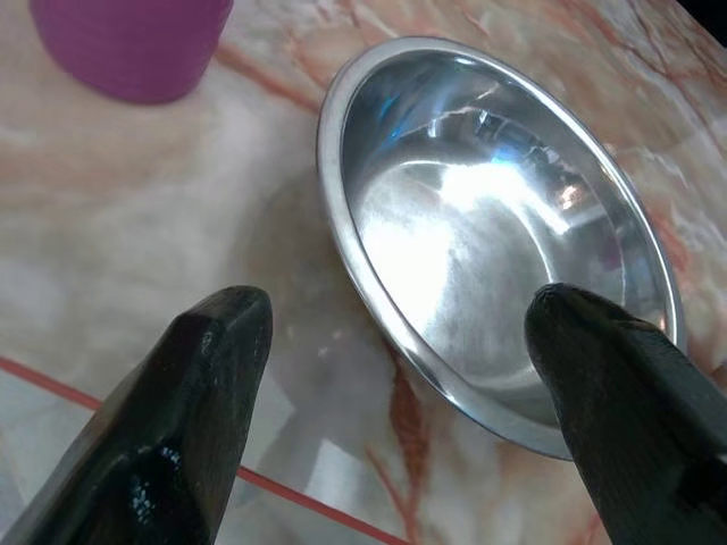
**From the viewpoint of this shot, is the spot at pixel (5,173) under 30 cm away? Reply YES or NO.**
YES

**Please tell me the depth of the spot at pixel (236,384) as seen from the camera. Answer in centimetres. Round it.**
8 cm

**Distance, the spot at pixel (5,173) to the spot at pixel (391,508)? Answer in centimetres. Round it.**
15 cm

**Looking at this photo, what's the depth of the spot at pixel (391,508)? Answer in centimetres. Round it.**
15 cm

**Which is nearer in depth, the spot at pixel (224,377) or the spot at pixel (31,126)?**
The spot at pixel (224,377)

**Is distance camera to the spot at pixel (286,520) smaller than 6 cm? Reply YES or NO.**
NO

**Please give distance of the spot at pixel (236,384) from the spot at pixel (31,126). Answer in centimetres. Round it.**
12 cm

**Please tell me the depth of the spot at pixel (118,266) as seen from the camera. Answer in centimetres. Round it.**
14 cm

